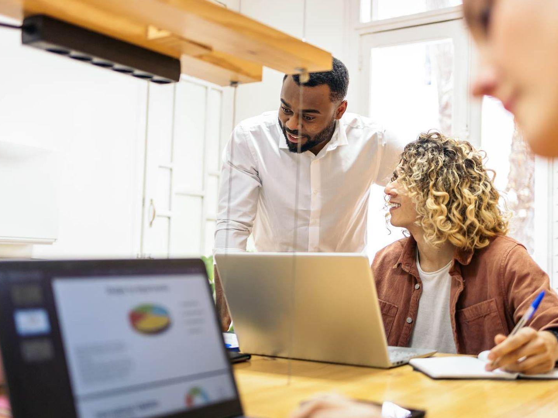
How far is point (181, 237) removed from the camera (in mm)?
4317

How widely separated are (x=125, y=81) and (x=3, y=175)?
4.04ft

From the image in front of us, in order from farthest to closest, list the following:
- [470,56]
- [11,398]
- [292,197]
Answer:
[470,56] > [292,197] > [11,398]

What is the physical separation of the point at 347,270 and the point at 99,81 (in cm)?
295

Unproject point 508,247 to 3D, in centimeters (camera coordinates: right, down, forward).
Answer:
(60, 10, 169)

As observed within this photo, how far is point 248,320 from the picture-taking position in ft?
4.49

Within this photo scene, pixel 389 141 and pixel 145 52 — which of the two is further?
pixel 389 141

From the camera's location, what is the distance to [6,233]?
9.92 ft

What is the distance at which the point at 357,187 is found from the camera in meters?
2.49

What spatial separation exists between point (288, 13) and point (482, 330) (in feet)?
11.0

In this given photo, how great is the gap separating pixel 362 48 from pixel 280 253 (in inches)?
126

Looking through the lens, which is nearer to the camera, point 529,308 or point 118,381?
point 118,381

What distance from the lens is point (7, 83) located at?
128 inches

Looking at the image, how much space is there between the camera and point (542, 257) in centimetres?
348

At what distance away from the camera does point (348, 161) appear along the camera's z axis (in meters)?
2.49

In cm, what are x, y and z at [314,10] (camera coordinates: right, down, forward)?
(24, -136, 445)

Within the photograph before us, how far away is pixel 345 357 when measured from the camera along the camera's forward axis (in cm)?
131

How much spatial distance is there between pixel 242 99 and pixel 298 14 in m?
0.71

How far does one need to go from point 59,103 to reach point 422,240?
7.93 feet

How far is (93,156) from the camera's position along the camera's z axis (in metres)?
3.73

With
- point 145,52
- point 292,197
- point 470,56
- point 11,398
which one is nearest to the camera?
point 11,398

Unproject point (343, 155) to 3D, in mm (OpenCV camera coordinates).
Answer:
(247, -208, 2503)
